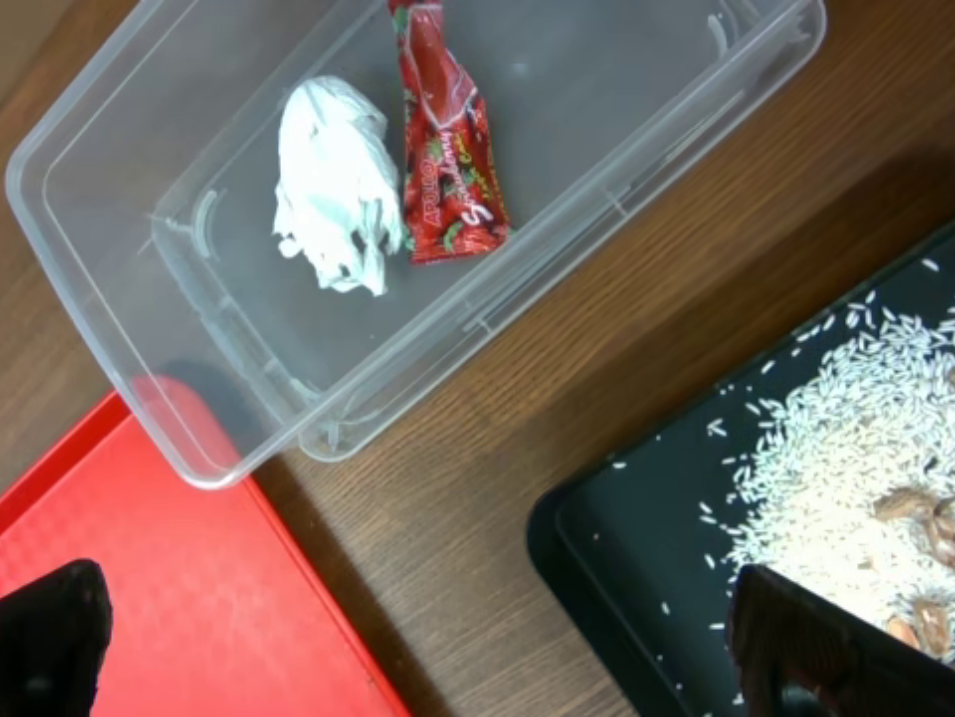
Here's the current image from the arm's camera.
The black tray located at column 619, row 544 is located 23.8 cm from the end effector's fingertips.
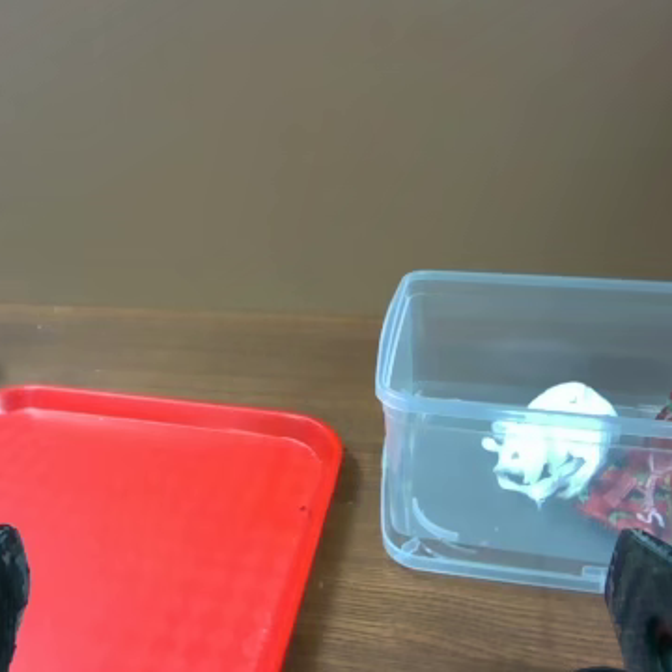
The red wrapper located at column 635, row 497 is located 24.6 cm from the end effector's fingertips.
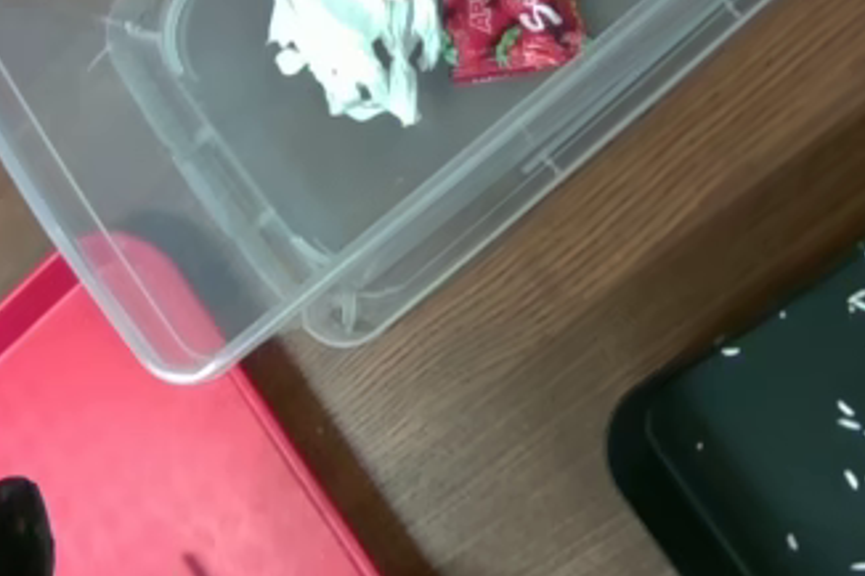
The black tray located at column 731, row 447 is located 23.7 cm from the end effector's fingertips.
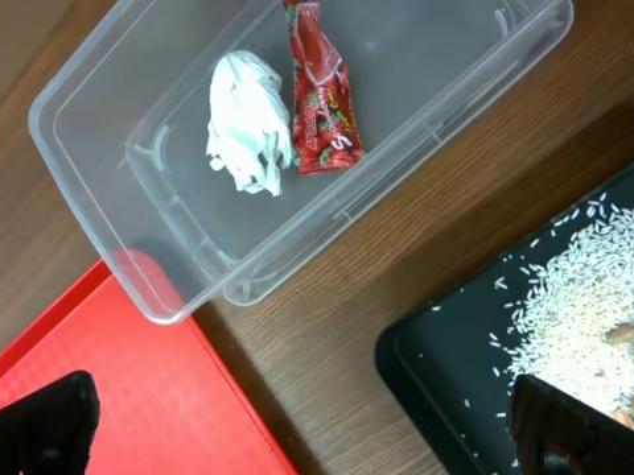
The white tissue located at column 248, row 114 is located 25.9 cm from the end effector's fingertips.
